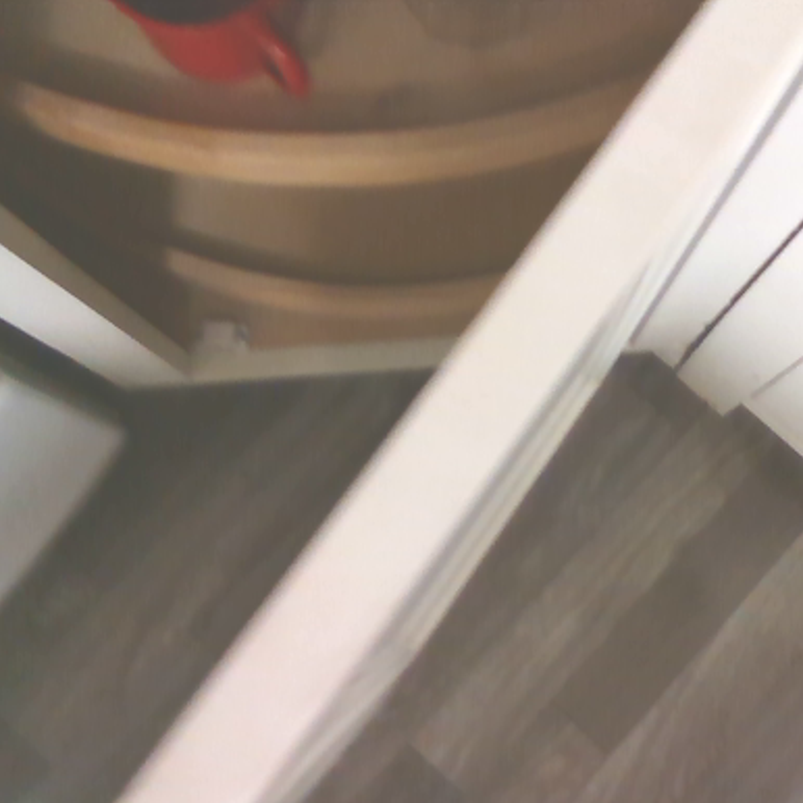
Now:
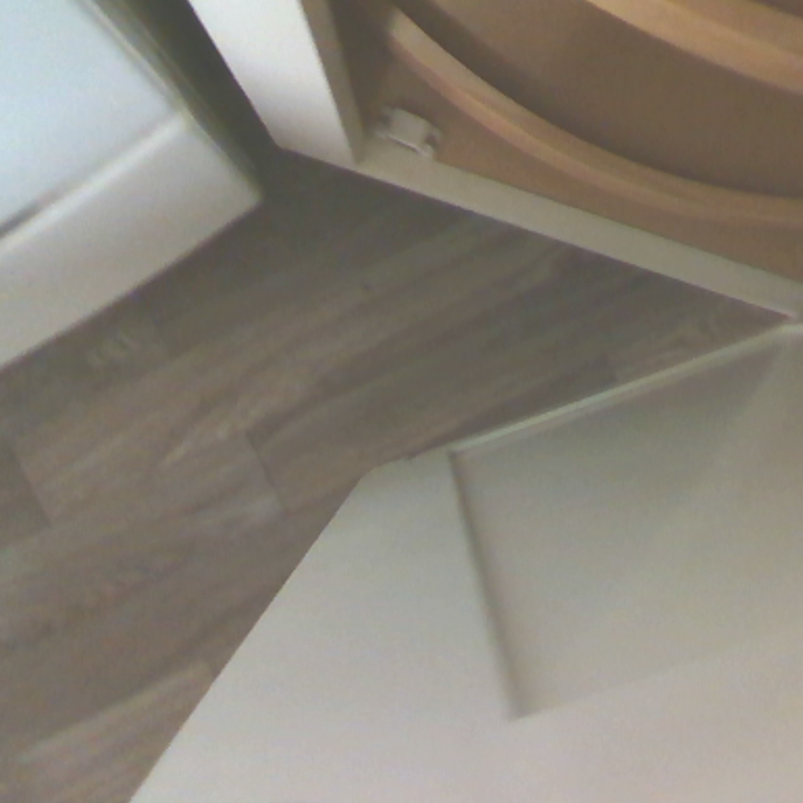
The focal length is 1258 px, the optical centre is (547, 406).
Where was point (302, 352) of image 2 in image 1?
[211, 546]
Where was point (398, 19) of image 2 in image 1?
[172, 255]
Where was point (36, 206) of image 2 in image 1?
out of view
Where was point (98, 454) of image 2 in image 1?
[73, 695]
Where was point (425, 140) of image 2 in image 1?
[236, 337]
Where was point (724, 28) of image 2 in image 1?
[320, 165]
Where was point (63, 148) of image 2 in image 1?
out of view
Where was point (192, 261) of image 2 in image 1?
[96, 507]
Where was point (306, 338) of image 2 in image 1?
[210, 533]
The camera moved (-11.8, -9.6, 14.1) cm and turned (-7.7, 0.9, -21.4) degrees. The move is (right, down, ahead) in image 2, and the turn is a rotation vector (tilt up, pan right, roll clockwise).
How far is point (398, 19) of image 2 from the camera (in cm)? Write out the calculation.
Match in image 1: (172, 255)
Lens distortion: small
Corrected for the turn = (172, 255) rotated by (7.7, -0.9, 21.4) degrees = (254, -54)
Shift in x = 254 - 398 = -144 px
Pixels from centre = 254 - 547 = -293 px
Depth = (focal length * move right - pixels from centre * move ahead) / shift = (1258 * (-11.8) - (-293) * 14.1) / (-144) = (-14844.4 - (-4131.3)) / (-144) = -10713.1 / (-144) = 74.4 cm
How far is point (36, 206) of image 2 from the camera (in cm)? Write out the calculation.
Match in image 1: out of view, so can't triangulate
Estimated depth ≈ 59.3 cm
